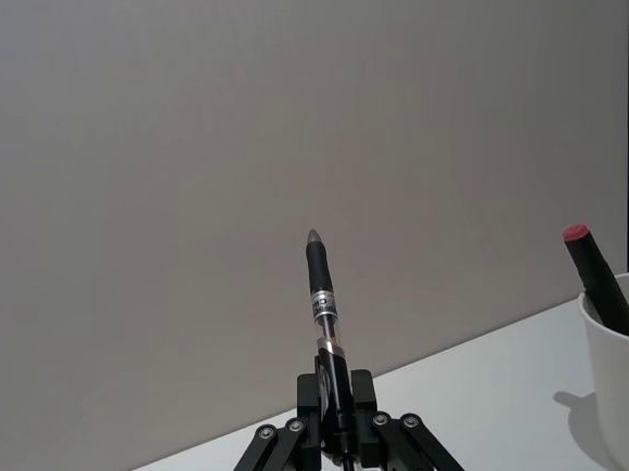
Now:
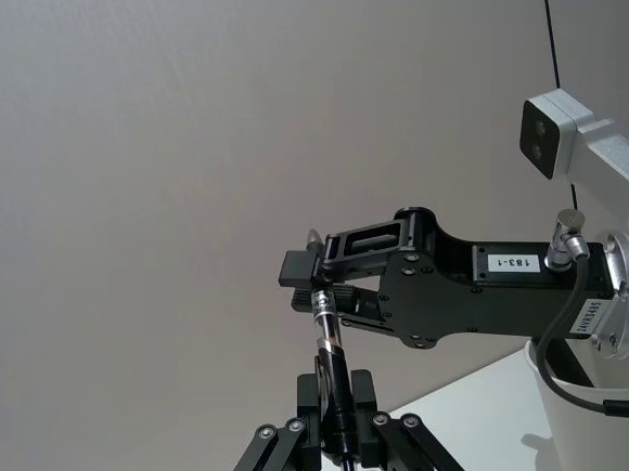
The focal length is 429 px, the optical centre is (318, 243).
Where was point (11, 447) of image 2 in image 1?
[36, 368]
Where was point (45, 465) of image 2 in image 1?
[69, 388]
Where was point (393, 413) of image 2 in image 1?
[418, 362]
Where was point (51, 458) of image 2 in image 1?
[75, 382]
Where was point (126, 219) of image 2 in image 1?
[155, 139]
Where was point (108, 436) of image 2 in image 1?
[132, 365]
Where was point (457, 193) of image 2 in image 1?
[507, 136]
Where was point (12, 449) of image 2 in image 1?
[37, 371]
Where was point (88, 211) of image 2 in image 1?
[115, 128]
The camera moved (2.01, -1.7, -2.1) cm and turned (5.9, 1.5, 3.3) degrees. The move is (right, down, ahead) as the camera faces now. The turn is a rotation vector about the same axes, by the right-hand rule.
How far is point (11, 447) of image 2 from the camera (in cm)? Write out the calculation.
Same point in image 1: (36, 368)
Lens distortion: small
Corrected for the turn = (36, 368) rotated by (-5.9, -1.5, -3.3) degrees = (18, 438)
Parallax in y = 438 - 447 = -9 px, too small to triangulate
Estimated depth ~ 32.8 cm
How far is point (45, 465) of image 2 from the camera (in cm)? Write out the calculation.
Same point in image 1: (69, 388)
Lens distortion: small
Corrected for the turn = (69, 388) rotated by (-5.9, -1.5, -3.3) degrees = (53, 458)
Parallax in x = 53 - 45 = 8 px, too small to triangulate
Estimated depth ~ 33.8 cm
